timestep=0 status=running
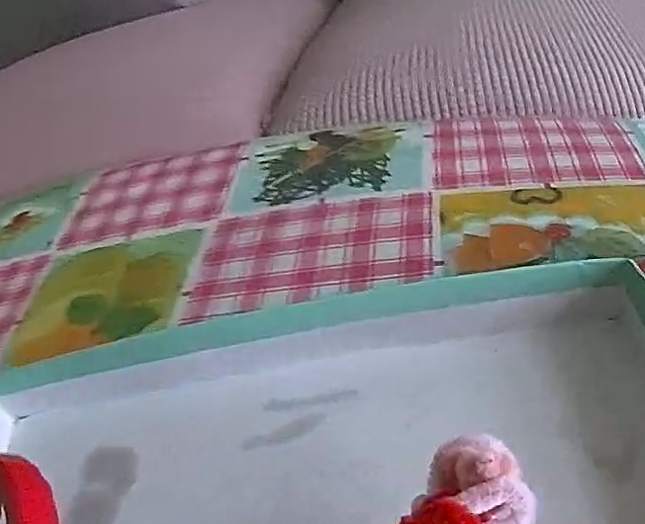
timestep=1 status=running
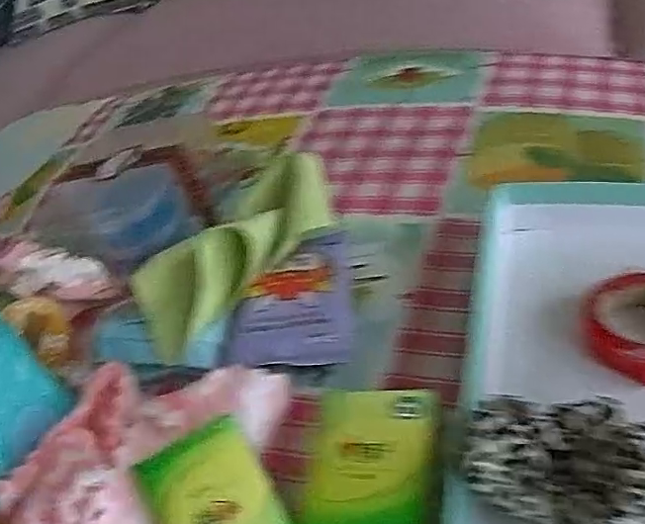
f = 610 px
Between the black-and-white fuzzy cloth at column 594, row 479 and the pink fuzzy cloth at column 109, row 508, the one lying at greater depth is the pink fuzzy cloth.
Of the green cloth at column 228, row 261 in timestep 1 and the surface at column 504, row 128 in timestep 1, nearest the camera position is the green cloth at column 228, row 261 in timestep 1.
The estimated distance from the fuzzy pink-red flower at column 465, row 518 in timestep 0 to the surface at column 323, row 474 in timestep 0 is 4.1 inches.
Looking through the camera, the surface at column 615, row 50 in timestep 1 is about 20.9 inches away.
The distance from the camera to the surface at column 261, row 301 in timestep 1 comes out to 11.7 inches.
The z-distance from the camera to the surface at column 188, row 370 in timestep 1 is 11.6 inches.
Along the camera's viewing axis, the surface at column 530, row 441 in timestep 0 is 7.5 inches out.
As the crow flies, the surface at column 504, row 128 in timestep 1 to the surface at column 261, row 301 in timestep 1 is 8.1 inches.
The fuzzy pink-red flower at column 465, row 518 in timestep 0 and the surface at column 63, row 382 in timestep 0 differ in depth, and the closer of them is the fuzzy pink-red flower at column 465, row 518 in timestep 0.
